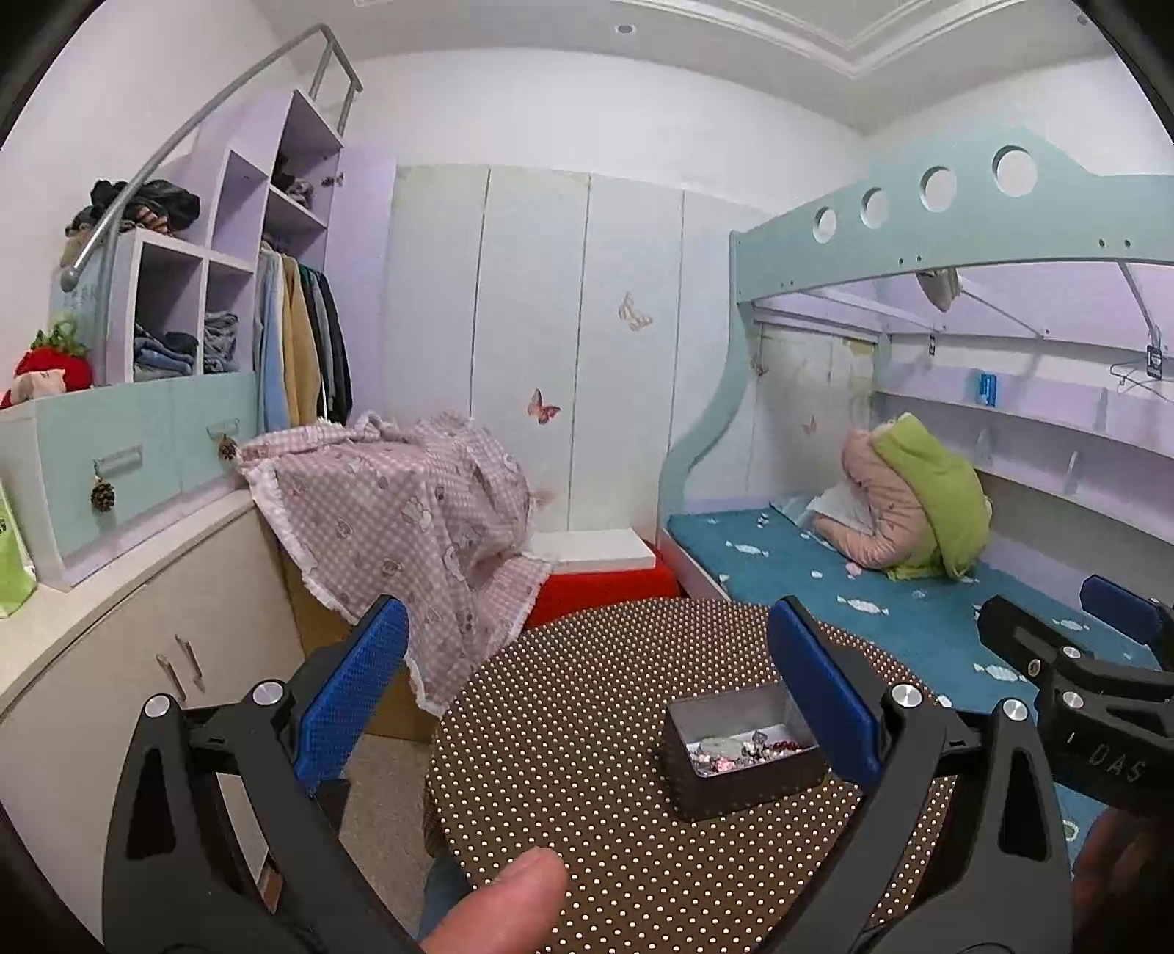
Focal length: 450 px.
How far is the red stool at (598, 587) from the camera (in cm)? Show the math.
Actual span ~ 48.9 cm
Edge pixels: (535, 601), (672, 572)
Apparent span = sqrt((672 - 535)**2 + (601 - 572)**2) = 140 px
Depth = focal length * actual span / apparent span = 450 * 48.9 / 140 = 157.2 cm
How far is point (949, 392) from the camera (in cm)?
147.4
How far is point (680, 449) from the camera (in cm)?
182.5
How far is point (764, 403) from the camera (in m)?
1.861
